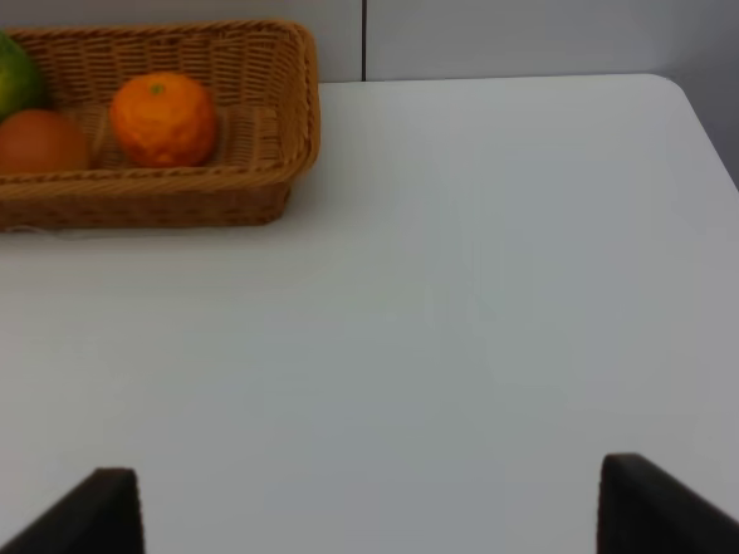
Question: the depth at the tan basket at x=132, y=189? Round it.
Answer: 19 inches

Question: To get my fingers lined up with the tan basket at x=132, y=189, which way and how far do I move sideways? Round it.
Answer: 5 inches left

